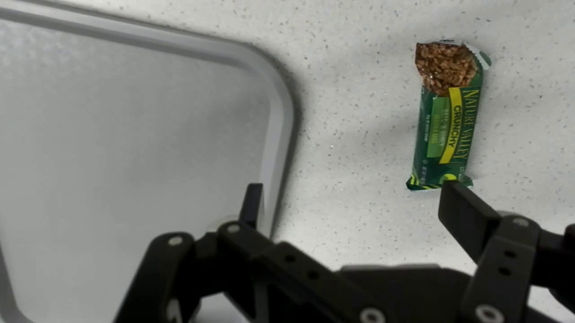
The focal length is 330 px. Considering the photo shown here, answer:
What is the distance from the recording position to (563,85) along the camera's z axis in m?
0.264

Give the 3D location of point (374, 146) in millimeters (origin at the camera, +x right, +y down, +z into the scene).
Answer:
(76, -14, 295)

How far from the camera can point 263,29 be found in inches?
9.91

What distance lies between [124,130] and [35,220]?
0.508ft

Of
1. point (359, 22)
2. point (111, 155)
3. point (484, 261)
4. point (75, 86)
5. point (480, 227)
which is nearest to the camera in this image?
point (484, 261)

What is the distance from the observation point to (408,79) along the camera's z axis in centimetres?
26.6

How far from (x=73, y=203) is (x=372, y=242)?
1.007 ft

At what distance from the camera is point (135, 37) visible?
255 millimetres

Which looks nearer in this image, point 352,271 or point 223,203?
point 352,271

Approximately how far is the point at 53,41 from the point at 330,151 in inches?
9.50

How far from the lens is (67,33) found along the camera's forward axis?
25.5 cm

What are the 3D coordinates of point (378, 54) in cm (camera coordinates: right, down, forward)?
(6.9, -8.4, 25.8)

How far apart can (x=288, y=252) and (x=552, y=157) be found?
0.308 meters

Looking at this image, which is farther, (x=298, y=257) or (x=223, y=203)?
(x=223, y=203)

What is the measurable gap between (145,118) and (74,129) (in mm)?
67

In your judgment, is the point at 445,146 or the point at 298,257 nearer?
the point at 298,257

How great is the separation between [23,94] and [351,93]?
0.277 metres

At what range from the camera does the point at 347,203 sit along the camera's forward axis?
325 mm

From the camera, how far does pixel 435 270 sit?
0.098 meters

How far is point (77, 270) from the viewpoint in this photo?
37.7 cm

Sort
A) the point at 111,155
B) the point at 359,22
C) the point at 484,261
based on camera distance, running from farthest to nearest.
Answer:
1. the point at 111,155
2. the point at 359,22
3. the point at 484,261

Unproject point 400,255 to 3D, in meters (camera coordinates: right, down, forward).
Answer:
(0.119, 0.101, 0.354)

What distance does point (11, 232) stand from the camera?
1.153ft
